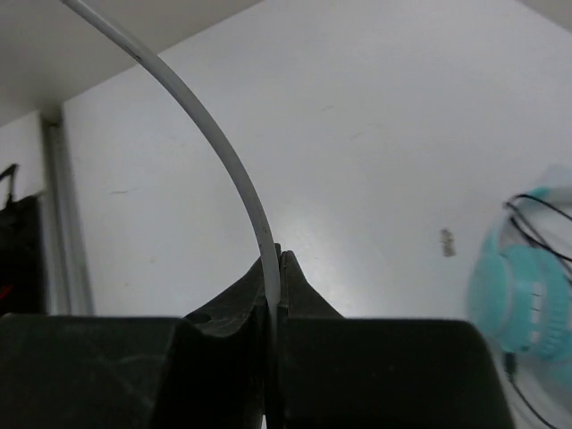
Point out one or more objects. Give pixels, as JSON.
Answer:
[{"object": "thin grey cable", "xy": [230, 161]}]

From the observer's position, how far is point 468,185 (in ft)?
1.262

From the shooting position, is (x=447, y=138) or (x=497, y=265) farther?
(x=447, y=138)

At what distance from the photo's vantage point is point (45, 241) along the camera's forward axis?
1.530 feet

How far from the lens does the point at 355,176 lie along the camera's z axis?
42.0 centimetres

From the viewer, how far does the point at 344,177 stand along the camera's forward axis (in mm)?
423

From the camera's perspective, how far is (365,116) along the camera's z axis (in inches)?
18.08

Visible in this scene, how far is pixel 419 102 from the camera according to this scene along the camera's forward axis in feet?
1.484

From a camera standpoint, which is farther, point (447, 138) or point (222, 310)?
point (447, 138)

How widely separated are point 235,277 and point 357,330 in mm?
371

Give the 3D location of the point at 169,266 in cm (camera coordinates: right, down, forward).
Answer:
(-14.8, 6.5, 41.6)

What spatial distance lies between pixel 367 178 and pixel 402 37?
25.2 cm

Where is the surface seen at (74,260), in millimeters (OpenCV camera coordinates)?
(-285, 63, 452)

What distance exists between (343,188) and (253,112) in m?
0.188

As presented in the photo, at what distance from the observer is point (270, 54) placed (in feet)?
1.835

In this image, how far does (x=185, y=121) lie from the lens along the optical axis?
0.527 metres

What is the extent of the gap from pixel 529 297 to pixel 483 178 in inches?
6.64

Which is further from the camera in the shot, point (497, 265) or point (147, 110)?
point (147, 110)
